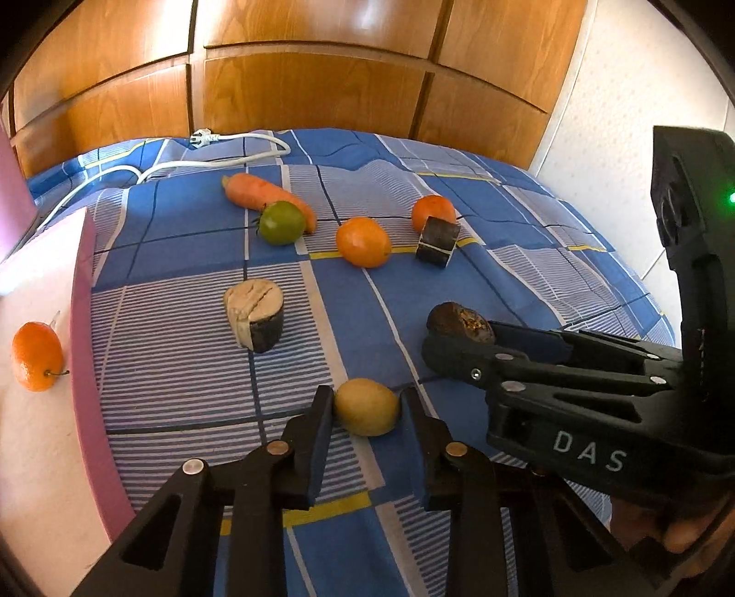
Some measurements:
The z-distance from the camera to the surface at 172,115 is 26.7 cm.
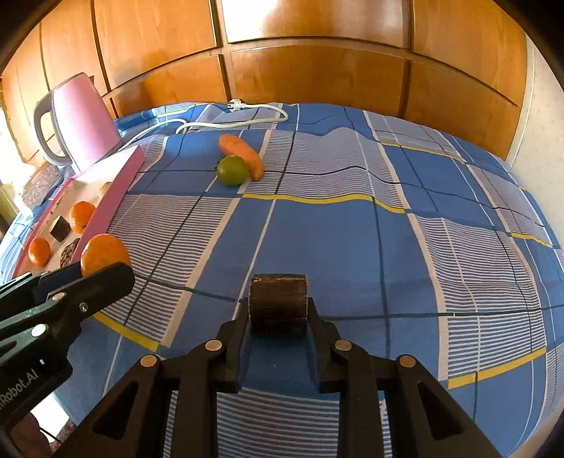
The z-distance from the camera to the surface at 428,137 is 29.3 cm.
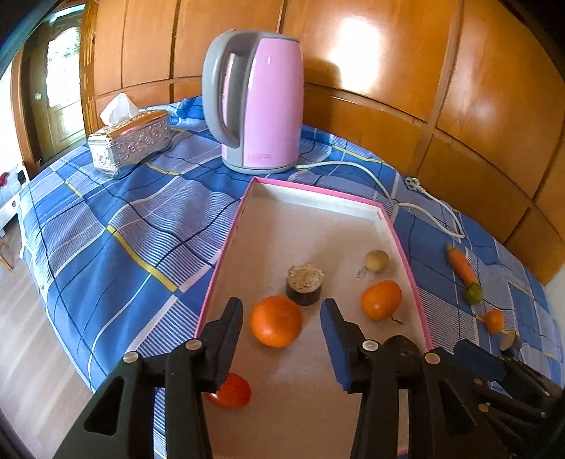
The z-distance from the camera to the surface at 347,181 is 34.5 cm.
